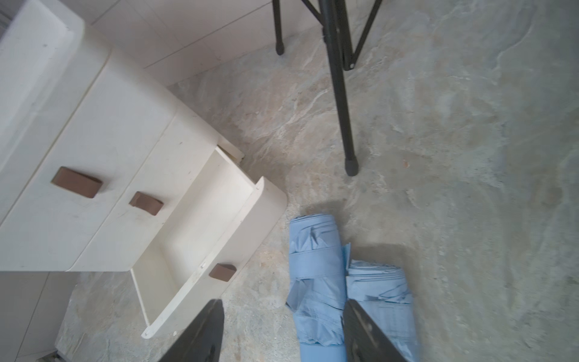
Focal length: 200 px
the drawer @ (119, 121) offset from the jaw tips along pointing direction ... 16.8 centimeters
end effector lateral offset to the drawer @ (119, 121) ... 18.1 centimeters to the left
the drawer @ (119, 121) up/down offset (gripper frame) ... 5.2 centimeters up
